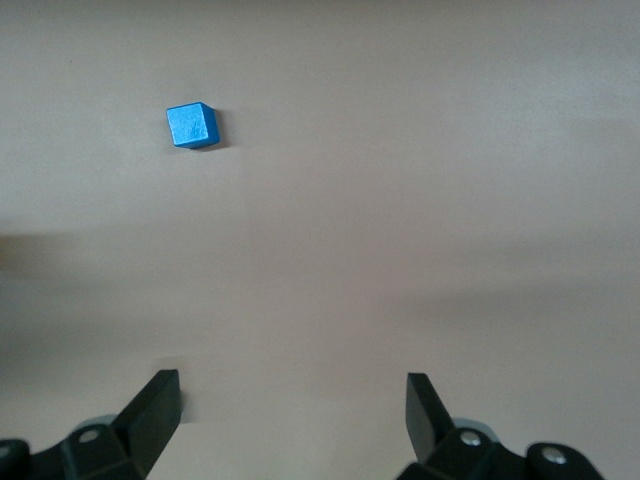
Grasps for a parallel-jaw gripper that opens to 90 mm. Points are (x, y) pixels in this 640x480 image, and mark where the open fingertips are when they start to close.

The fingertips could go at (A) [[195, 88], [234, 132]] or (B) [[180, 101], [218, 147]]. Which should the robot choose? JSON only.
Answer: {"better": "B", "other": "slips"}

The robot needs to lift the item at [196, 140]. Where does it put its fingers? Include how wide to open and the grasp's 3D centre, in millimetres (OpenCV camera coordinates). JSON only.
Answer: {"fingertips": [[165, 131], [226, 121]], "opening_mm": 87, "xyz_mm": [-174, -158, 529]}

